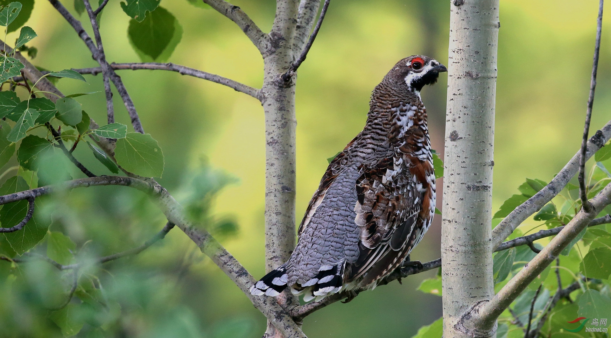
From where the picture was taken, the grouse perched on branch is about 70 centimeters away.
The green leaf at [155, 35] sits 77 centimeters from the camera.
The width across the grouse perched on branch works out to 12 centimeters.
For the green leaf at [155, 35], the width is 5 centimeters.
